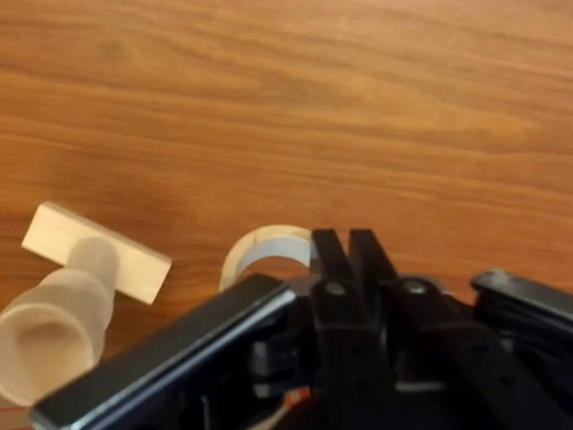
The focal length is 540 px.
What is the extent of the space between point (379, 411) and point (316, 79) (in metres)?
0.316

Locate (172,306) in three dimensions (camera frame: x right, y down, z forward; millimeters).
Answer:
(-83, 66, 389)

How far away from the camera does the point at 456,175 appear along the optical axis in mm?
398

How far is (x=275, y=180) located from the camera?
0.382 m

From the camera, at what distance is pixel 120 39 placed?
1.154 feet

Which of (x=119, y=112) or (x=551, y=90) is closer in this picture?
(x=119, y=112)

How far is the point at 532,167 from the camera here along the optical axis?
404 millimetres

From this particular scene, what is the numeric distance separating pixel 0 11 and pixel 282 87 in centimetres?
19.2

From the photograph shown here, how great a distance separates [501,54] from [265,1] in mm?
171

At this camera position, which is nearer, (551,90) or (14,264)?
(14,264)

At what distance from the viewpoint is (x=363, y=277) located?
0.480 feet

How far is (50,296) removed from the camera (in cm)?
22.9

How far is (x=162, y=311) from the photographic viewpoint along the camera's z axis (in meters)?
0.389

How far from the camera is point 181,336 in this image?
107 millimetres

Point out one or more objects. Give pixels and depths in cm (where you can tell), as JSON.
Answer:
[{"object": "cup", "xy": [44, 353], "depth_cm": 22.2}, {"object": "ring", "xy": [252, 243]}, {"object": "post", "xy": [95, 264], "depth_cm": 29.4}, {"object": "table", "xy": [303, 127], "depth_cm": 37.7}]

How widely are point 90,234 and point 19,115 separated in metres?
0.102

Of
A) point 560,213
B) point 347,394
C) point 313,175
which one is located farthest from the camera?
point 560,213

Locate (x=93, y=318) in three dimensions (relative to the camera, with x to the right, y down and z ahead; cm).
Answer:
(-8.5, 4.6, 23.3)
